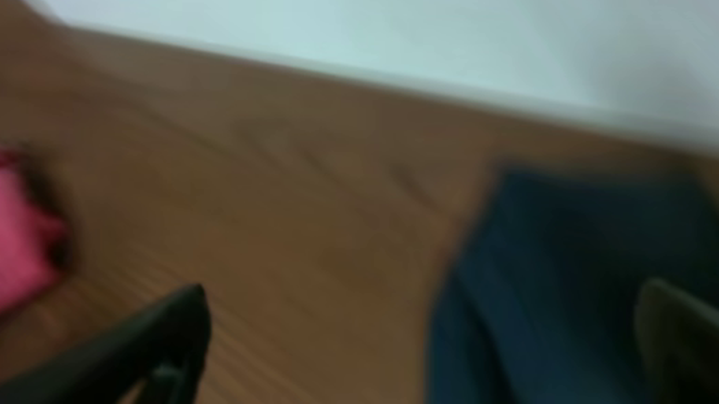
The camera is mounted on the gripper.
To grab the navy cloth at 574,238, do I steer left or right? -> right
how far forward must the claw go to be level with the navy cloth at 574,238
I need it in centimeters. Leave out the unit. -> 21.3
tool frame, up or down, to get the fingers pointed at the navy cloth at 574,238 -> down
